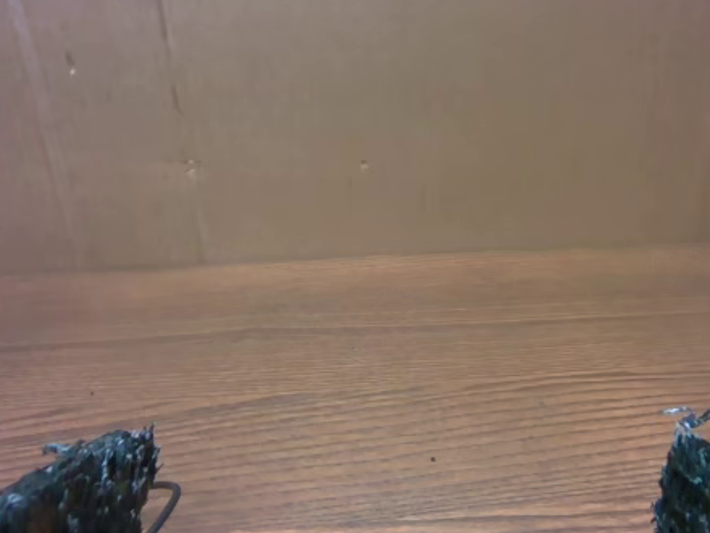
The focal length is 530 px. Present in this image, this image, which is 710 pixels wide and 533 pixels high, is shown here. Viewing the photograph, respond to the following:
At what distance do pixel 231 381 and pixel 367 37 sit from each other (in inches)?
14.40

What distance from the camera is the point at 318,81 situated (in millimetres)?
563

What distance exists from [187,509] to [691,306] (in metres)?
0.47

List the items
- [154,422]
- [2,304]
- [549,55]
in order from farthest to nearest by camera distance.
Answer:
[2,304] > [549,55] > [154,422]

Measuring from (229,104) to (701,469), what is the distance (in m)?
0.57

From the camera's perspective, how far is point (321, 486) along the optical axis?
322 millimetres

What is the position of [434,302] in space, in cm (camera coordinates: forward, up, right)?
(52.4, -3.7, 8.2)

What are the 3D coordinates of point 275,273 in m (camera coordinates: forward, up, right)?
(0.609, -0.008, -0.089)

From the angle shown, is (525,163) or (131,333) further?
(525,163)

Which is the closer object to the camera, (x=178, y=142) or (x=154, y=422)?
(x=154, y=422)

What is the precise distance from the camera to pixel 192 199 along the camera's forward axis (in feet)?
2.03

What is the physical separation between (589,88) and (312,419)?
0.46m

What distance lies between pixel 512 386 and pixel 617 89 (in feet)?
1.23

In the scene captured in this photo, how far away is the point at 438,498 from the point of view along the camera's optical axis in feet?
1.00

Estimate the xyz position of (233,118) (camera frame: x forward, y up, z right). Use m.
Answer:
(0.581, 0.159, -0.129)

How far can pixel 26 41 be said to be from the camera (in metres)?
0.55

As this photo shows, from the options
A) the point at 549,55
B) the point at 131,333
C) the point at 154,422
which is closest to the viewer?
the point at 154,422

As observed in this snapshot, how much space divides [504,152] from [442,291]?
181 millimetres

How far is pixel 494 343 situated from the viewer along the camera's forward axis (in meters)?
0.45

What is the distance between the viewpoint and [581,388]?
38.4cm

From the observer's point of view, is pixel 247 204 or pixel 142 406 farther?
pixel 247 204

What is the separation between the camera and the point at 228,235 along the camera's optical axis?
0.63 meters

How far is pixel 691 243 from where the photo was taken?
618mm
